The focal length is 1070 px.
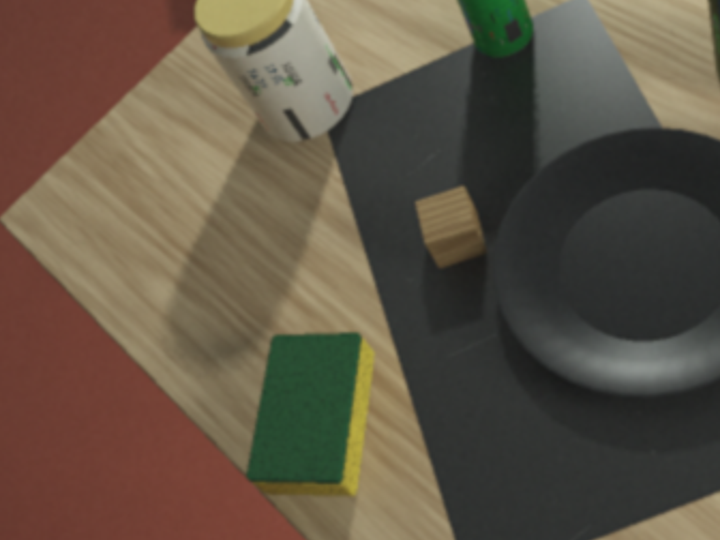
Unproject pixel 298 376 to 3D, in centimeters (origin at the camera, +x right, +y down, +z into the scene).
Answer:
(-4.3, 7.5, 77.6)

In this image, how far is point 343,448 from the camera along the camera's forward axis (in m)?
0.738

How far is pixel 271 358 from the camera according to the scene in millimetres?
790

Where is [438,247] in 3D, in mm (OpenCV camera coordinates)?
(58, -17, 793)

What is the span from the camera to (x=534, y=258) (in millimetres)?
782

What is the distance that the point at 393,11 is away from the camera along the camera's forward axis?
3.158 feet

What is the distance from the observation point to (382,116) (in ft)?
2.978

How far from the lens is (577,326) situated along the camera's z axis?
0.750 metres

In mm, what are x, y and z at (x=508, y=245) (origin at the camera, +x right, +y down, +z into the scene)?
(110, -19, 787)

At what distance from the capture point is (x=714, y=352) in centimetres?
70.2

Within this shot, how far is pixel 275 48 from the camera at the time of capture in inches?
32.31

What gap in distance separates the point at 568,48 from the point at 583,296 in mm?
232

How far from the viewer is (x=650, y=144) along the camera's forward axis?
78.7cm
